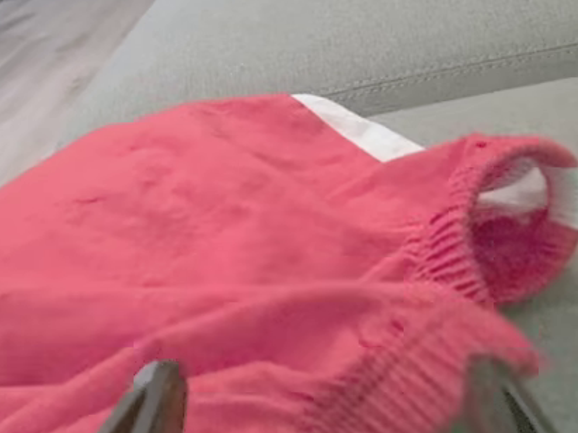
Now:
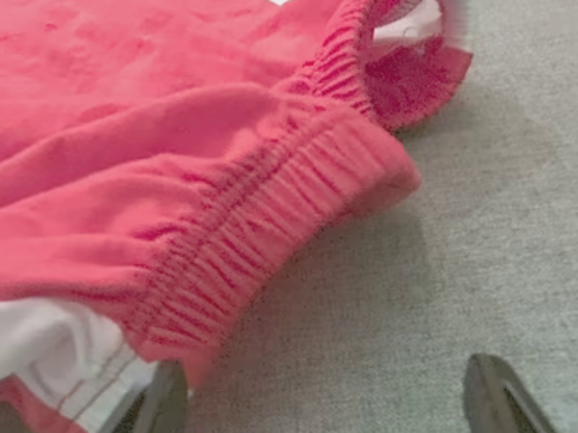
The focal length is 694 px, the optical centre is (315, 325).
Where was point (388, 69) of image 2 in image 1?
[490, 234]
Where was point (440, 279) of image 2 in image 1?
out of view
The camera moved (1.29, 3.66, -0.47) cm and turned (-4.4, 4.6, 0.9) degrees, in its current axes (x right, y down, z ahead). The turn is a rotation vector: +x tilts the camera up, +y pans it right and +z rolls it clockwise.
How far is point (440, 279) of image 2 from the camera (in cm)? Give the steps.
Same point in image 1: out of view, so can't triangulate
Depth by eye ≈ 16.5 cm
